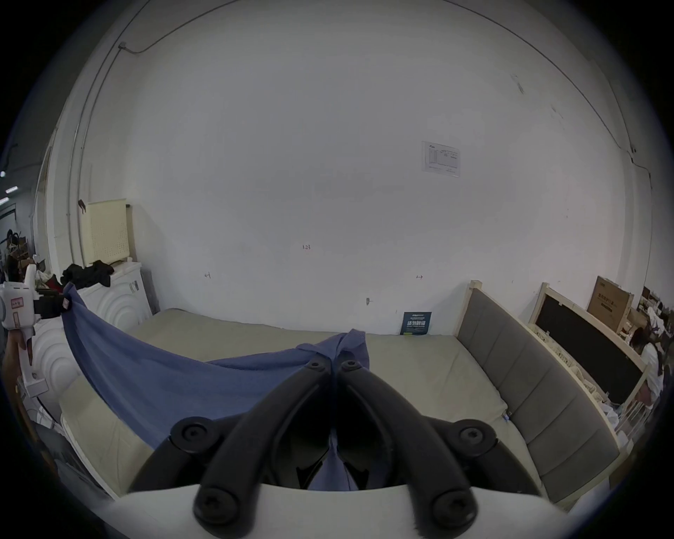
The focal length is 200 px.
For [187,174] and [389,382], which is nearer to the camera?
[389,382]

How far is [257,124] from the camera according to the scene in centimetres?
80.9

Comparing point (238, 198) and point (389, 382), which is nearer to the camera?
point (389, 382)

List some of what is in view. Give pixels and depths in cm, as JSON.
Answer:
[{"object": "bed", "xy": [419, 368], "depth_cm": 79.1}]

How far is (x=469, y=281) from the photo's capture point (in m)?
1.013

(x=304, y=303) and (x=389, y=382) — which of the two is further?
(x=304, y=303)

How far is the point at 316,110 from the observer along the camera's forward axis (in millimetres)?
784

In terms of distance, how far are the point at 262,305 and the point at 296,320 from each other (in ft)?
0.719

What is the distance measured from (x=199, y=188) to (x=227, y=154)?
26.0cm

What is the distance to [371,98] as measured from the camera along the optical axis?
2.462ft

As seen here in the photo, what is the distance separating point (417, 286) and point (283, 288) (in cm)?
74.2

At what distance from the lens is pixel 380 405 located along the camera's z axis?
61 millimetres

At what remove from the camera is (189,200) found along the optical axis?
0.933m

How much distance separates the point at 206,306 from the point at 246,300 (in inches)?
13.17

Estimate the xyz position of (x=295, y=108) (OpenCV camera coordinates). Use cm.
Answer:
(-21.4, -82.1, 78.0)

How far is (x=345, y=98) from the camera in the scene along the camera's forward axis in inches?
29.77

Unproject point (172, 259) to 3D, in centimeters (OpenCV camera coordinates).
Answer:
(-111.6, -7.2, 104.8)

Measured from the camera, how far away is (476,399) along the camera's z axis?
0.548 m
